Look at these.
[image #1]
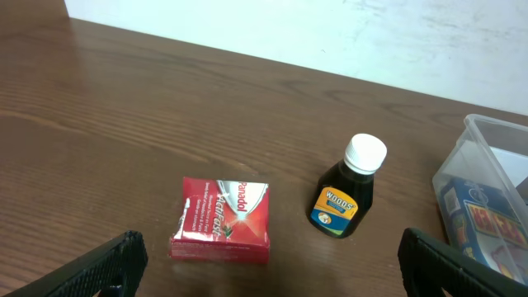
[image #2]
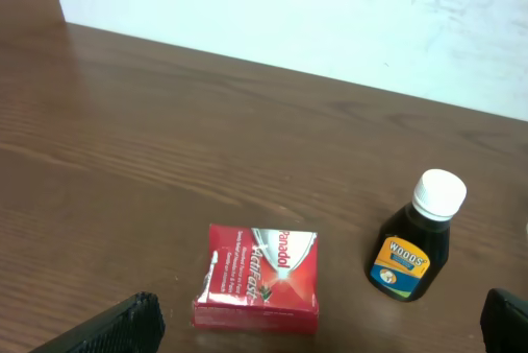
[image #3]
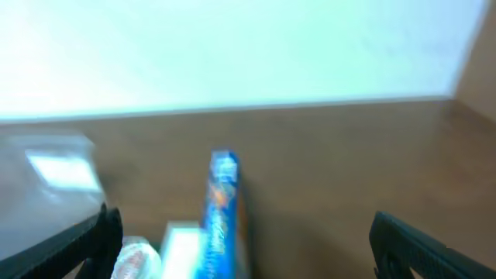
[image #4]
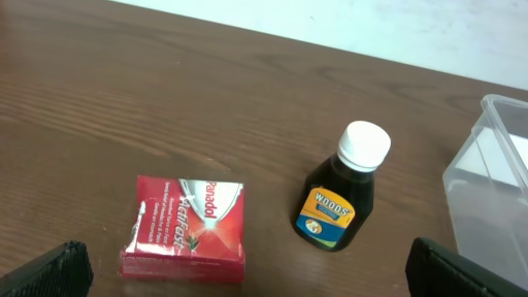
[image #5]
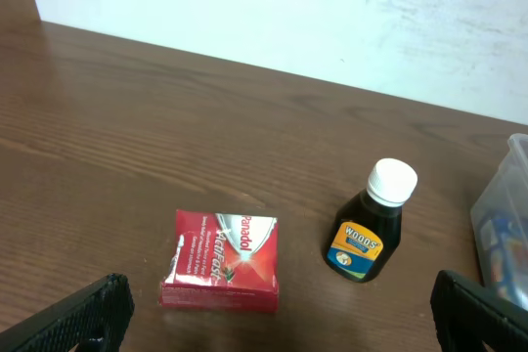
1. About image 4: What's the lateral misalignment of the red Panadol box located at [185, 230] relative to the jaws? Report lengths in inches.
Roughly 1.5 inches left.
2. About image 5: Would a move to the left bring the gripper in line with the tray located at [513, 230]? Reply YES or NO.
NO.
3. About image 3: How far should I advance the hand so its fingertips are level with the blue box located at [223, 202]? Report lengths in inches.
4.3 inches more.
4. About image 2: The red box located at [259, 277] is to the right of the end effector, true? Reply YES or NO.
NO.
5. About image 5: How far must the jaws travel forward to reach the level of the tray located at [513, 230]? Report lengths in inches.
6.2 inches along the approach axis.
